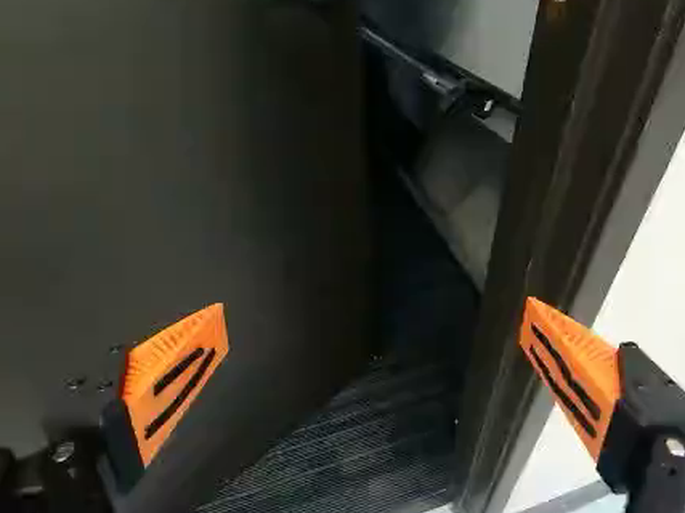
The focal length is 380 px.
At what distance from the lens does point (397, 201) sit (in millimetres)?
1846

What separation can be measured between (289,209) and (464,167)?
90.4 cm

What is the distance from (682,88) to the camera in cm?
22.0

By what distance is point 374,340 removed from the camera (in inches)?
45.80

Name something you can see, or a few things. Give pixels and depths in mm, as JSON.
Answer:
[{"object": "black door", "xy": [69, 143], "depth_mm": 433}]

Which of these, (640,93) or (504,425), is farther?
(504,425)

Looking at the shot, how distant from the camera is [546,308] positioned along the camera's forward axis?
0.160 meters

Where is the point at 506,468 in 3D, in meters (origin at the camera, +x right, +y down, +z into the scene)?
(0.252, 0.325, 0.598)

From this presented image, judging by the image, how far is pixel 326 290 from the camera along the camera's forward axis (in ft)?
2.885

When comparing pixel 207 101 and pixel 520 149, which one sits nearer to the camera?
pixel 520 149

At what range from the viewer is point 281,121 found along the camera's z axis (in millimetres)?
595

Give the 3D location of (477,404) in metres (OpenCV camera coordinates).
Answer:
(0.216, 0.236, 0.618)

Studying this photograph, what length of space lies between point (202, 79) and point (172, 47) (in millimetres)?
50

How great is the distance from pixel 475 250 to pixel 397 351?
1.530 ft

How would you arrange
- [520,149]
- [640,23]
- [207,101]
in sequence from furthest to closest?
1. [207,101]
2. [520,149]
3. [640,23]

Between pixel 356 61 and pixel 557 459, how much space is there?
2.570ft

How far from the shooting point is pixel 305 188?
2.281 ft

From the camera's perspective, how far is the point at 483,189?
1.253m
